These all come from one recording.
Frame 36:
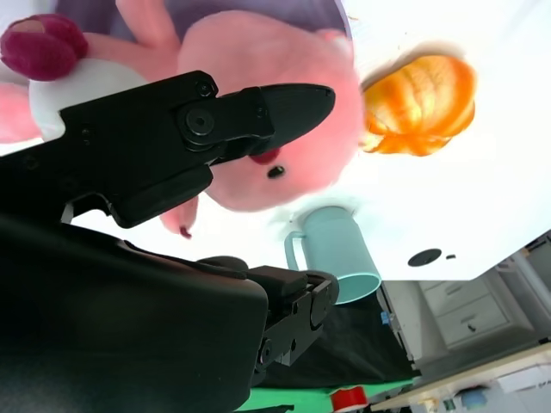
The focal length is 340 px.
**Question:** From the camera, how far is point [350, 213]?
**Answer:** about 42.0 centimeters

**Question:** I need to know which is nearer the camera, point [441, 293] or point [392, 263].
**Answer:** point [392, 263]

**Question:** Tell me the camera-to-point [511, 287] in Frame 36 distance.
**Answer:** about 168.5 centimeters

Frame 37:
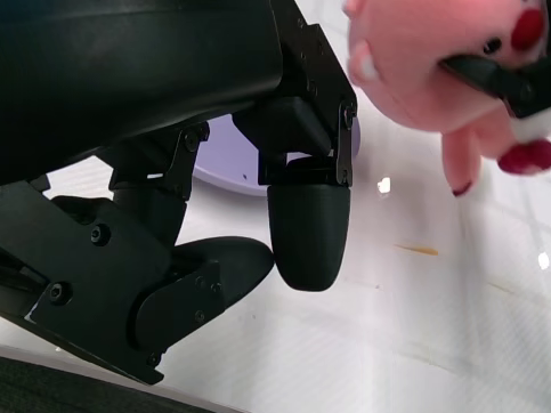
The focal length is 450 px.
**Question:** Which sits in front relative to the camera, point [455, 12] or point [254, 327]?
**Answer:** point [455, 12]

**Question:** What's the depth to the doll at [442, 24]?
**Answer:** about 22.4 centimeters

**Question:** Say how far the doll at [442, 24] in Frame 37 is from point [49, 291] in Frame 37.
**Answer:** about 22.0 centimeters

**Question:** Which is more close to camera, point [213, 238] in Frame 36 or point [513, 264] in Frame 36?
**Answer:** point [213, 238] in Frame 36

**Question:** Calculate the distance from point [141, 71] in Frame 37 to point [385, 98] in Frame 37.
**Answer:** about 23.3 centimeters

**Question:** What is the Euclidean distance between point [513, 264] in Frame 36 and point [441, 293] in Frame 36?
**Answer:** about 37.7 centimeters

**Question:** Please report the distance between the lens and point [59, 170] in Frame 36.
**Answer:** about 6.3 centimeters

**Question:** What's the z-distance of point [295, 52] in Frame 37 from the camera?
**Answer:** about 10.5 centimeters

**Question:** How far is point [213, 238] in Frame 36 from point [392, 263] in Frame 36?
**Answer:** about 31.1 centimeters

